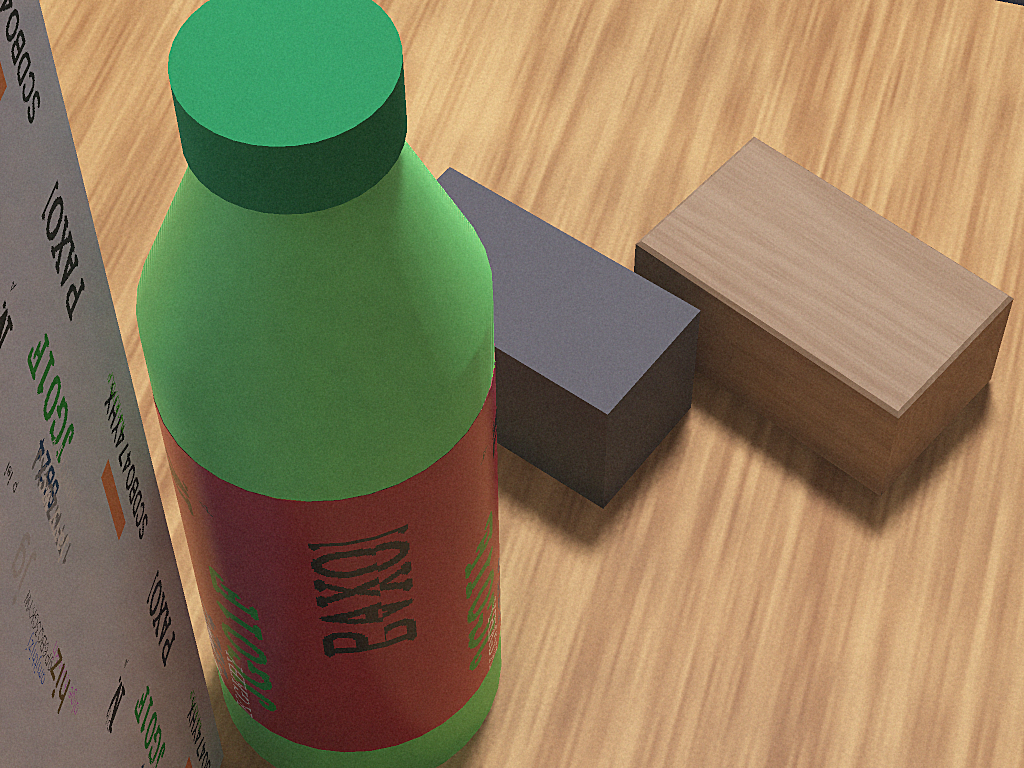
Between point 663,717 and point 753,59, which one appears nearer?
point 663,717

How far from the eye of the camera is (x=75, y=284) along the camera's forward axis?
0.281m

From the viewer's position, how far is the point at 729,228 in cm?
44.1

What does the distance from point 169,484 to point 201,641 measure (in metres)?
0.036

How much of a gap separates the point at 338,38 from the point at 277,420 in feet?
0.179

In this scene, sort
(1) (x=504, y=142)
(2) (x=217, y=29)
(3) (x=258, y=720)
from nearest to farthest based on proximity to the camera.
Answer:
(2) (x=217, y=29), (3) (x=258, y=720), (1) (x=504, y=142)

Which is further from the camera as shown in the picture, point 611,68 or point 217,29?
point 611,68

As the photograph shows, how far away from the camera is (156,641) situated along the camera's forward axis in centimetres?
34.7

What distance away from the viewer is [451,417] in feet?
1.063

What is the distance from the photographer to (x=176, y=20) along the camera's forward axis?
0.514 meters

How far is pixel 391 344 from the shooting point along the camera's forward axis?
12.13 inches

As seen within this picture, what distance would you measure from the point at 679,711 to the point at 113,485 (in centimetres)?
13.8

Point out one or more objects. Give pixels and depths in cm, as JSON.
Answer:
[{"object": "block", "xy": [577, 348], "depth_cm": 41.9}]

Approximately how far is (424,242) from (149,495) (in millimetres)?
59

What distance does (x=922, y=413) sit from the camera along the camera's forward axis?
1.398 feet

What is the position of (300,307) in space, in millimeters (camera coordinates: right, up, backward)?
(-28, 10, -301)

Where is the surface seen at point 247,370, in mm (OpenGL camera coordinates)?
(-36, 2, -308)

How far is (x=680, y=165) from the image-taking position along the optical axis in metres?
0.487
